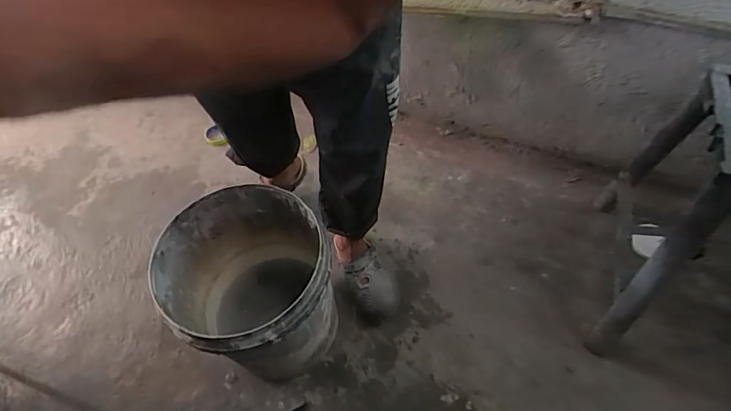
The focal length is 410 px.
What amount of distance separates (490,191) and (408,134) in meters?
0.314

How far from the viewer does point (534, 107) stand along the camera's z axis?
1210mm

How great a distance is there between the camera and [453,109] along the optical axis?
1312mm

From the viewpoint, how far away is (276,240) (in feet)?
3.117

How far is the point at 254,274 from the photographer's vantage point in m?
1.026

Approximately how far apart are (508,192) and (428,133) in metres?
0.321

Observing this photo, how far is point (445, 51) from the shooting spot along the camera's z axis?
121.2 cm

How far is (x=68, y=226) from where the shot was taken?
1273mm

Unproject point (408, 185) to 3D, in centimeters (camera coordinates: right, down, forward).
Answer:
(13.2, -6.1, 127.7)

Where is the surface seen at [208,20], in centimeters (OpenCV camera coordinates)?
(-8.6, -10.1, 22.6)

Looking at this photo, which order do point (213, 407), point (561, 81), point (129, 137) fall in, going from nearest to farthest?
point (213, 407), point (561, 81), point (129, 137)

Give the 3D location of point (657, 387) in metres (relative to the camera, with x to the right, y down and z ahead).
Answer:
(0.717, 0.446, 1.012)

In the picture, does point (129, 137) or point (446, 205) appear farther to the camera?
point (129, 137)

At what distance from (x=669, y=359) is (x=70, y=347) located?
1481 mm

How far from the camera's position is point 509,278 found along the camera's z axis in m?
1.122

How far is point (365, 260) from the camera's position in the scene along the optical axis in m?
1.056

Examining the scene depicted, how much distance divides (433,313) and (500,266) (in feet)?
0.823

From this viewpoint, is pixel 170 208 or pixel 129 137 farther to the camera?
pixel 129 137

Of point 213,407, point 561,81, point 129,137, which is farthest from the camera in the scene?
point 129,137

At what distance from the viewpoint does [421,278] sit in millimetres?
1089

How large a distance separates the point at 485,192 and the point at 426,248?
0.276m

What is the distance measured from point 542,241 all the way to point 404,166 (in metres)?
0.461

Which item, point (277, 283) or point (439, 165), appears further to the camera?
point (439, 165)
